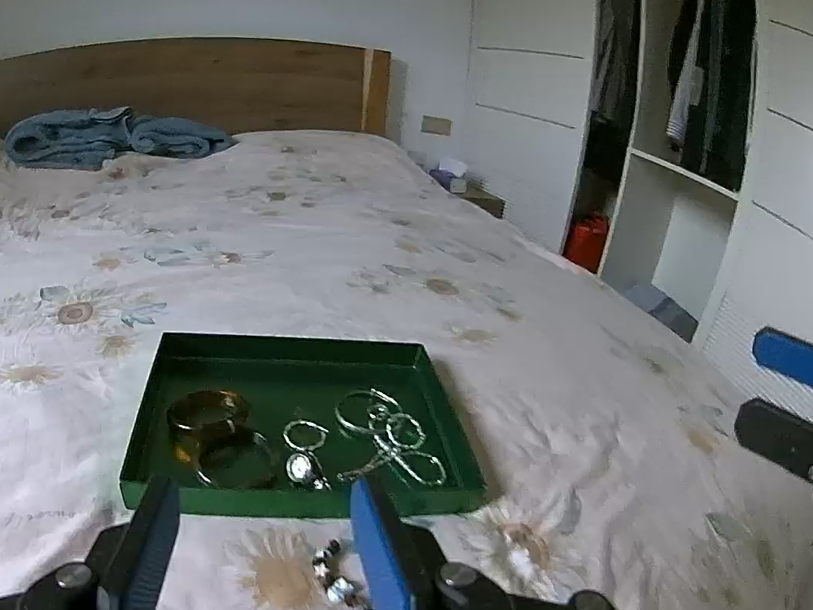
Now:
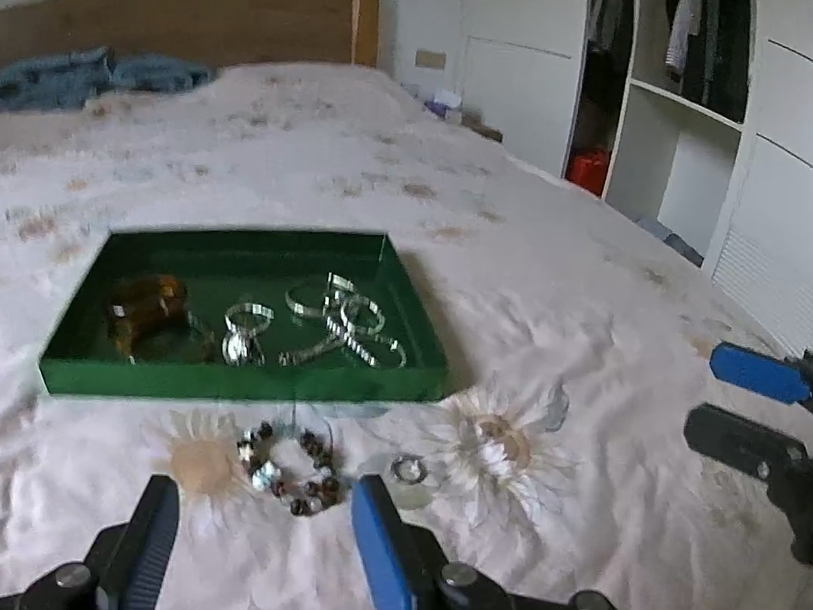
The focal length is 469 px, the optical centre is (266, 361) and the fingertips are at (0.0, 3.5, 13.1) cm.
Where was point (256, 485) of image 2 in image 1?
[331, 598]
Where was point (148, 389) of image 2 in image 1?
[223, 509]
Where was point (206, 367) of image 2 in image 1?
[276, 489]
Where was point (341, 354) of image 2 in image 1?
[389, 469]
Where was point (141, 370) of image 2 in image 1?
[217, 493]
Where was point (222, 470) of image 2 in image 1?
[301, 585]
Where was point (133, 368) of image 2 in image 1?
[209, 490]
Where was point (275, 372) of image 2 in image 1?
[335, 491]
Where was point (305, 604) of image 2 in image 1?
out of view
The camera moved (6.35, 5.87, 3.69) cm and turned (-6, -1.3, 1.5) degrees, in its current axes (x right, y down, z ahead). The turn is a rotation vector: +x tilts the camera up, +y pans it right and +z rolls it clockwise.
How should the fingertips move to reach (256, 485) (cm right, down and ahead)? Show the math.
Match in image 1: (331, 598)
Lens distortion: too large to triangulate
Depth ≈ 27.5 cm
Right of the camera ≈ -0.6 cm
Down from the camera ≈ 7.5 cm
Offset = (right, down, depth) - fingertips = (-0.6, 7.5, 27.5) - (0.0, 3.5, 13.1) = (-0.6, 4.0, 14.4) cm
Would the fingertips close on that exact spot? no
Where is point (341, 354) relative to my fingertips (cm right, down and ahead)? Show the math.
Match in image 1: (389, 469)
Lens distortion: too large to triangulate
Depth ≈ 37.2 cm
Right of the camera = (x - centre x) × depth / focal length = (341 - 266) × 37.2 / 469 = 5.9 cm
Down from the camera = (y - centre y) × depth / focal length = (354 - 361) × 37.2 / 469 = -0.6 cm
Offset = (right, down, depth) - fingertips = (5.9, -0.6, 37.2) - (0.0, 3.5, 13.1) = (5.9, -4.1, 24.1) cm
Would the fingertips close on that exact spot? no
